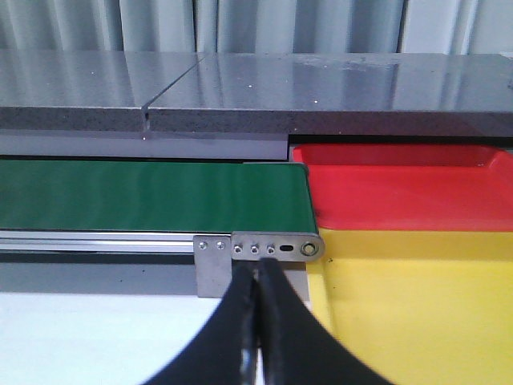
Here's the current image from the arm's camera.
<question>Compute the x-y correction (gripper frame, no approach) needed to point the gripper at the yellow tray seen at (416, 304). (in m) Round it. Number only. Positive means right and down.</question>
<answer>(0.14, 0.16)</answer>
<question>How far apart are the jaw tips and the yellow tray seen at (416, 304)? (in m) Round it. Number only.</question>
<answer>0.29</answer>
